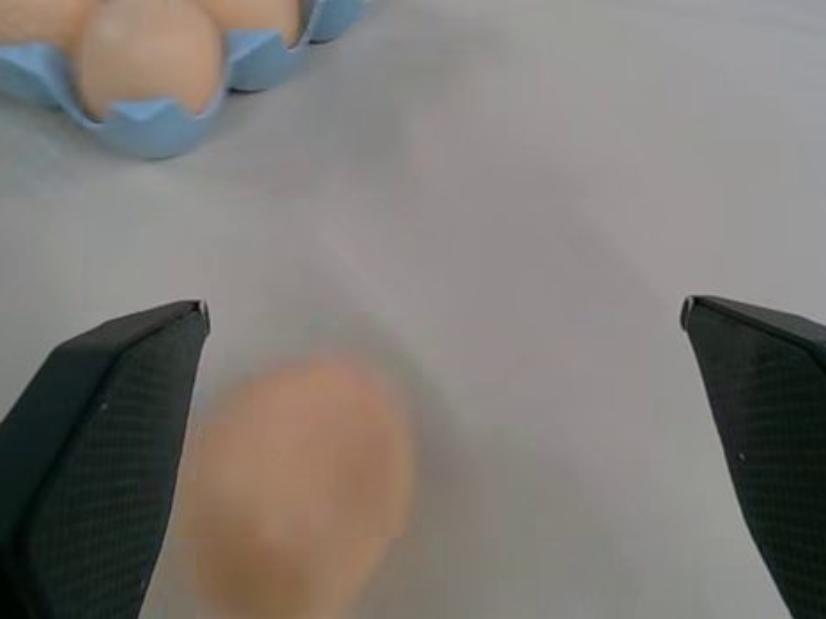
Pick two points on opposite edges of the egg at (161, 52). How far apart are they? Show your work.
True span ≈ 4.2 cm
Edges: (77, 57), (222, 49)
Span in pixels = sqrt((222 - 77)^2 + (57 - 49)^2) = 145 px
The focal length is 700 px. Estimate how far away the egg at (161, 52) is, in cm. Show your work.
Depth = focal length * true span / span in pixels = 700 * 4.2 / 145 = 20.3 cm
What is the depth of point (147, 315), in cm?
9.1
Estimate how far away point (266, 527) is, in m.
0.13
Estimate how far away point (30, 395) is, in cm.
6.8
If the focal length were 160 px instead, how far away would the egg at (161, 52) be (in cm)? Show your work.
Depth = focal length * true span / span in pixels = 160 * 4.2 / 145 = 4.6 cm
